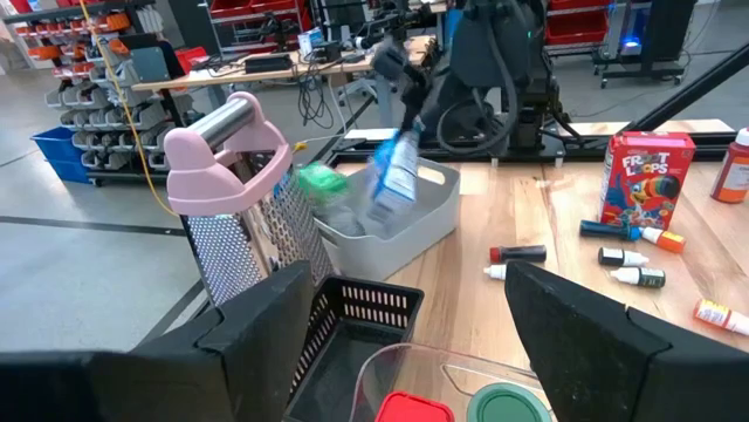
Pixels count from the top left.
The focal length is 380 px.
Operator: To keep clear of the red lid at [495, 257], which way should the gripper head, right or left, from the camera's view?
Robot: left
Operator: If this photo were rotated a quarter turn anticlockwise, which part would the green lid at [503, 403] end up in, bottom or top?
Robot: top
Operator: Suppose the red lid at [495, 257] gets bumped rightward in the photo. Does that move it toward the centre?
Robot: no
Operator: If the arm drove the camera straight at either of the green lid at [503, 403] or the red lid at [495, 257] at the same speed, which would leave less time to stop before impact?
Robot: the green lid
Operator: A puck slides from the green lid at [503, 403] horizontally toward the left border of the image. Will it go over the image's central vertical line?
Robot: yes
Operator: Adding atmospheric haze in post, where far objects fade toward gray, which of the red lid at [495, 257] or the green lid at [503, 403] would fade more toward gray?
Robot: the red lid
